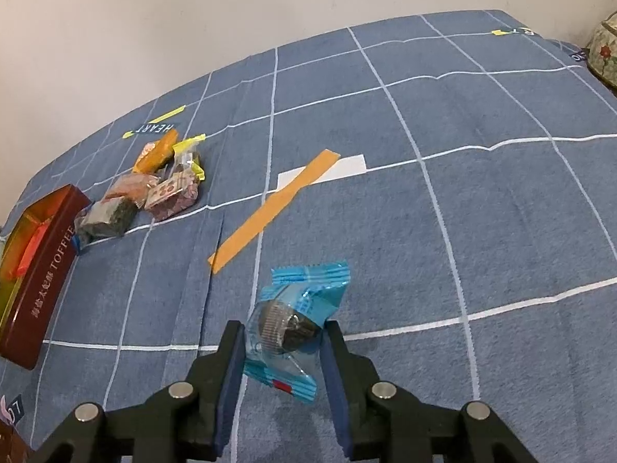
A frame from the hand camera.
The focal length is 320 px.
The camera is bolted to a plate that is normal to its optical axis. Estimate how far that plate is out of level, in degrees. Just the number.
41

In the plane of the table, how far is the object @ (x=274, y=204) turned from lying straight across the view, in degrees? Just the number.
44

